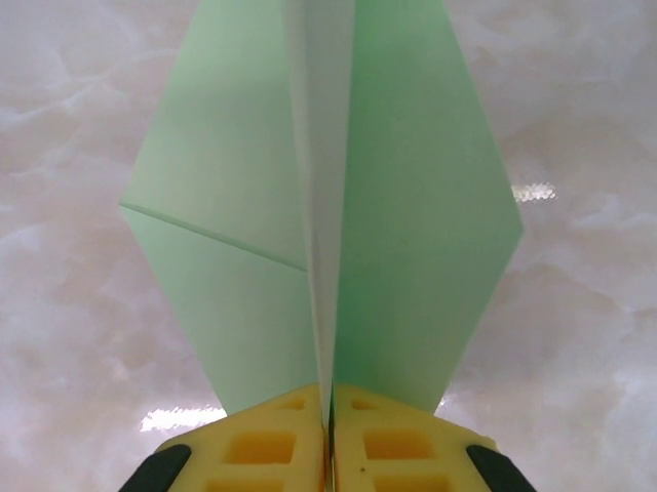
depth of the slim pale green paper plane seen at [320, 138] (millimetres)	100
in-hand camera vertical offset from the gripper axis to the slim pale green paper plane seen at [320, 138] (millimetres)	54 up
